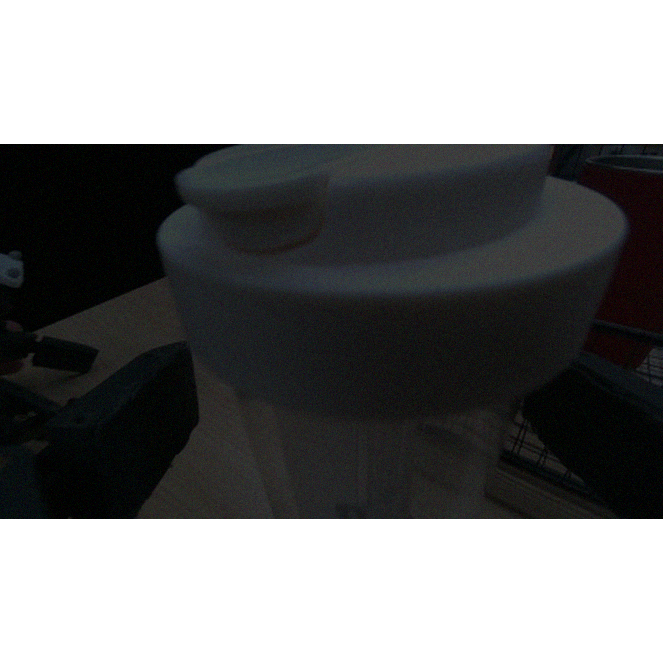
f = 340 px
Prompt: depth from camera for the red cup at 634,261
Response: 19 cm.

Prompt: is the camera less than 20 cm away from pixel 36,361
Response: No.

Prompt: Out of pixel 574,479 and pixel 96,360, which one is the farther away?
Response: Pixel 96,360.

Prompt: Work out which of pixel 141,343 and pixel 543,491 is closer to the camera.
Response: Pixel 543,491.

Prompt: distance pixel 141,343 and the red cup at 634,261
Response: 38 cm.

